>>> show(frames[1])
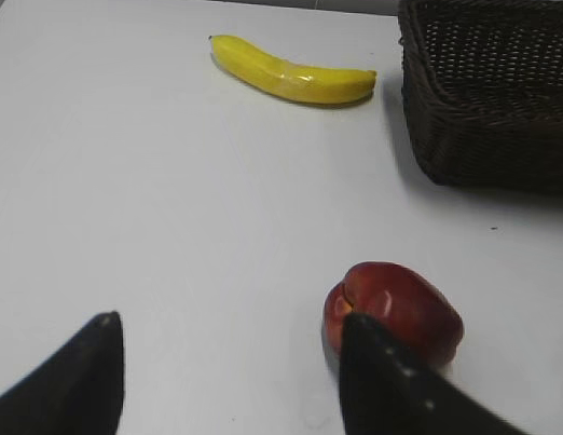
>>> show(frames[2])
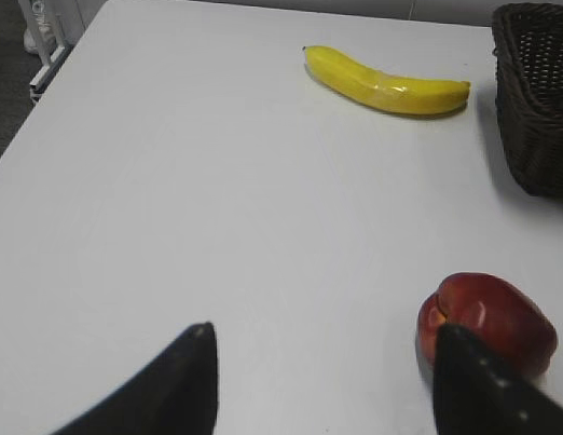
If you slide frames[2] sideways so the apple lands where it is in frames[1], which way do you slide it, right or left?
left

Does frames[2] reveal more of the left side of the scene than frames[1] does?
yes

